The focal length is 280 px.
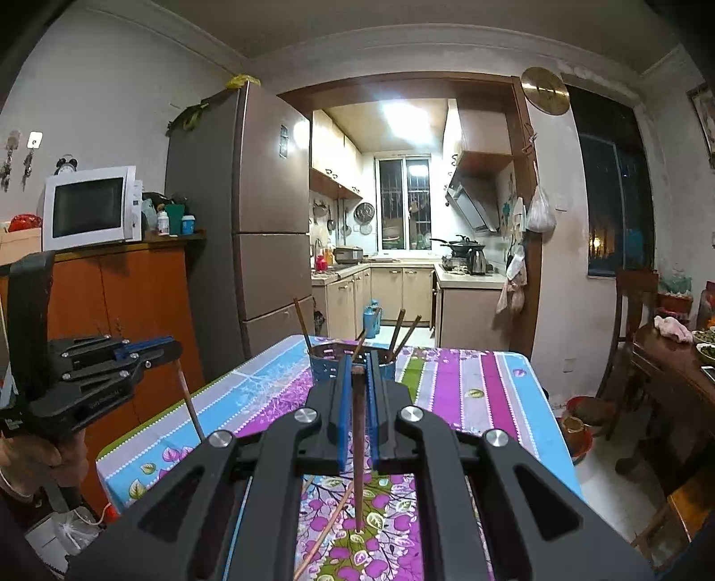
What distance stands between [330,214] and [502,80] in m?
2.610

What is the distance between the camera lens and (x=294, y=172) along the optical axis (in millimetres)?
1279

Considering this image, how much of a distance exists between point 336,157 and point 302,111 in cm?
86.4

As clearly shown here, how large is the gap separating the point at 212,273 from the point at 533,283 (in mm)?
1659

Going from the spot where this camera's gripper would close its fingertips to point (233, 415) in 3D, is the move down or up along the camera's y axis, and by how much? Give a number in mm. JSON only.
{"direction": "down", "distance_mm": 206}

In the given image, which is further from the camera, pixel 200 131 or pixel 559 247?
pixel 559 247

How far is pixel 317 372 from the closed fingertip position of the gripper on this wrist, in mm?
341

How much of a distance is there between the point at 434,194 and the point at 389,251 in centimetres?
101.3

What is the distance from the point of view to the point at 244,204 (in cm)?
97.2

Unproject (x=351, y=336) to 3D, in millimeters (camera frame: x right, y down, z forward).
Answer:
(-76, 388, 2626)

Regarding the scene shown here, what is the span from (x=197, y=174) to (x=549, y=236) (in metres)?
1.848

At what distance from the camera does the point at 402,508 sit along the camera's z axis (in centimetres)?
27.5

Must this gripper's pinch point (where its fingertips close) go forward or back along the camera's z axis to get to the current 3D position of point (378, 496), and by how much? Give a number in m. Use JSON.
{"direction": "forward", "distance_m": 0.171}

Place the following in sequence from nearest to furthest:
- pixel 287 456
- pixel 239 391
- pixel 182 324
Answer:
pixel 287 456 → pixel 239 391 → pixel 182 324

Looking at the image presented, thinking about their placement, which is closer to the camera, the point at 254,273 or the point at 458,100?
the point at 254,273

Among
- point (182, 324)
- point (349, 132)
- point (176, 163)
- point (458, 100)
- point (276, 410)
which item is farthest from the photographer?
point (349, 132)

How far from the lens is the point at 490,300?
1.675 metres

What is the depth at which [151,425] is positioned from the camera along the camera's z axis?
1.292 ft

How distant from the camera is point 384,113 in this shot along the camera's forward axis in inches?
89.12

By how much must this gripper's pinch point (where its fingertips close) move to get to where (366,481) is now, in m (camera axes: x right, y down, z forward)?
(0.009, 0.230, 0.200)

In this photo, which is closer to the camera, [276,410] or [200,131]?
[276,410]

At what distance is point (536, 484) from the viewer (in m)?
0.046

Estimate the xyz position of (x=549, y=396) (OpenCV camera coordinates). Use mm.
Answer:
(1264, 667, 1414)

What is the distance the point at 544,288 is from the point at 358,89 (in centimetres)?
168.1

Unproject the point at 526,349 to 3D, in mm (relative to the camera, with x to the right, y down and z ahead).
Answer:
(1036, 330, 1451)

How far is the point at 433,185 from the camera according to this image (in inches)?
134.48

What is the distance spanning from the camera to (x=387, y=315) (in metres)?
3.404
